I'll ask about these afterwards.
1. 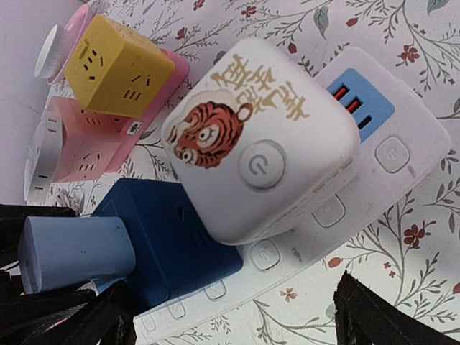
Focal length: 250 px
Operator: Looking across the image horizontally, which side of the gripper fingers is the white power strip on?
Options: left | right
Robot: right
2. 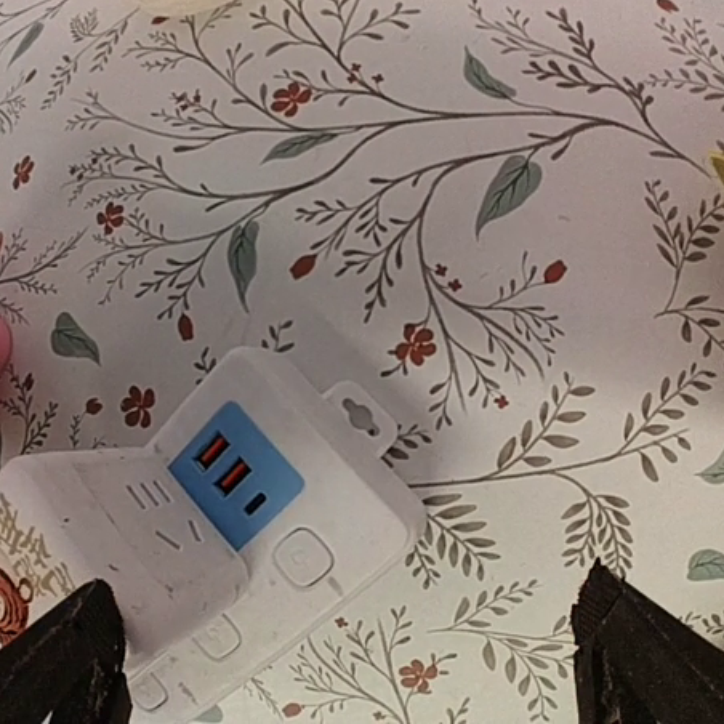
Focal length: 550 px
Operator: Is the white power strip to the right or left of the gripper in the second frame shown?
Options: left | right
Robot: left
